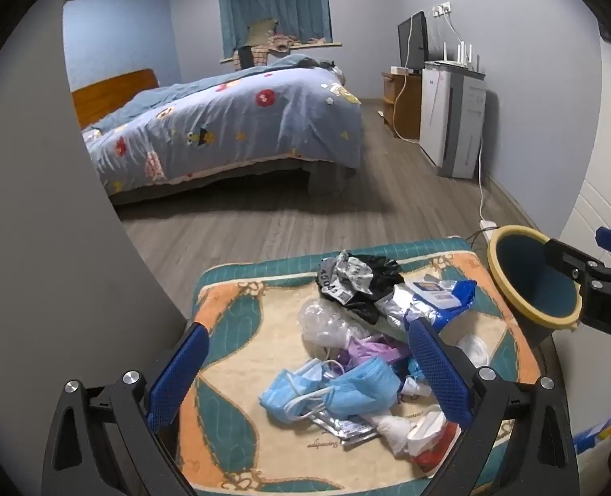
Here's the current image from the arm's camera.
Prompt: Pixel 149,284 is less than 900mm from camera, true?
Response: yes

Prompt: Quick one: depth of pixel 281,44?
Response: Its depth is about 2413mm.

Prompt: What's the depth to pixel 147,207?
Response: Roughly 1211mm.

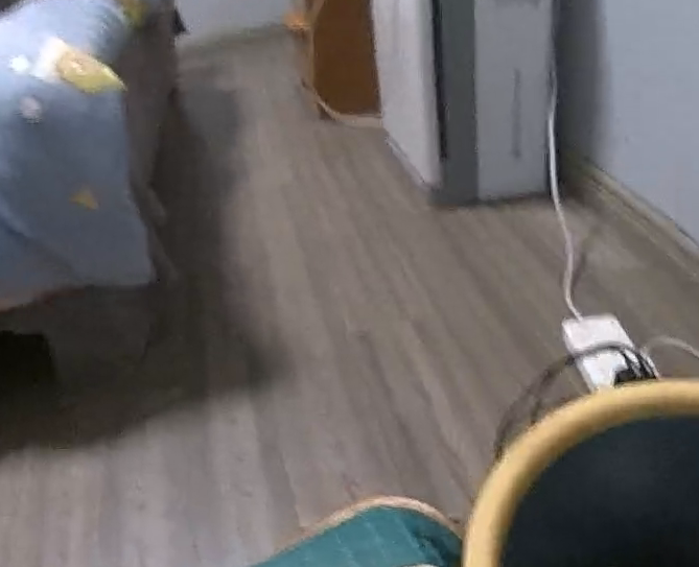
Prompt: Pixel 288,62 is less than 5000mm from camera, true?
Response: yes

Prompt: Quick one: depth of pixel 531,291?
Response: Its depth is about 913mm.

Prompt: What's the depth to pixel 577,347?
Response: Roughly 755mm.

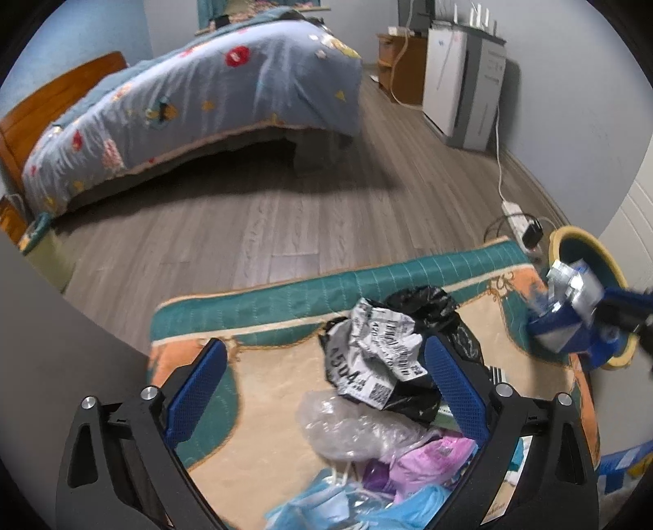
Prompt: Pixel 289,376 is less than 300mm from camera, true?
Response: yes

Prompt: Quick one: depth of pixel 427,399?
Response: Its depth is about 156mm.

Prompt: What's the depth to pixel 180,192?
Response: Roughly 827mm.

